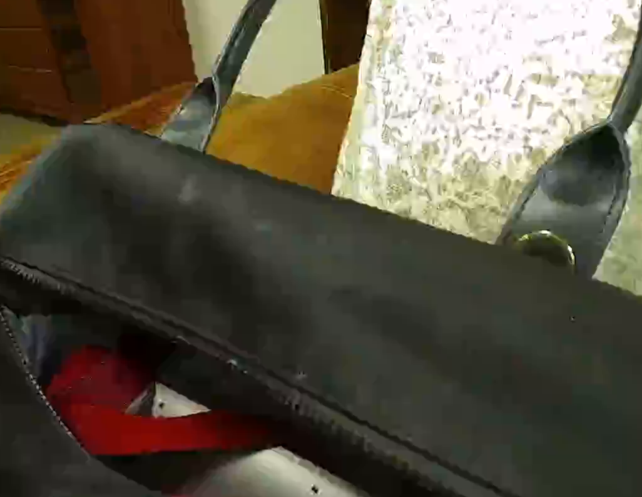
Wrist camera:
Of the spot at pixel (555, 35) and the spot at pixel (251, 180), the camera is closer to the spot at pixel (251, 180).
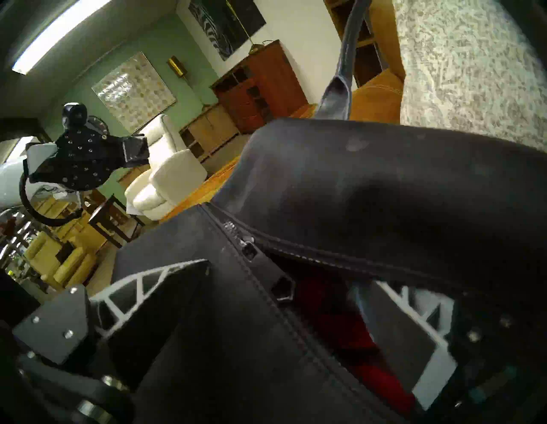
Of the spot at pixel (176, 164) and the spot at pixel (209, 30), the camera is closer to the spot at pixel (176, 164).
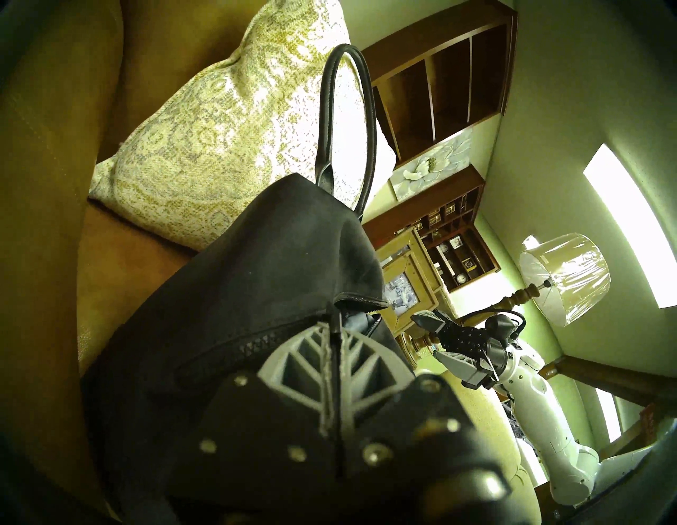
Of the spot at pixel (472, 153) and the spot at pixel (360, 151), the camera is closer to the spot at pixel (360, 151).
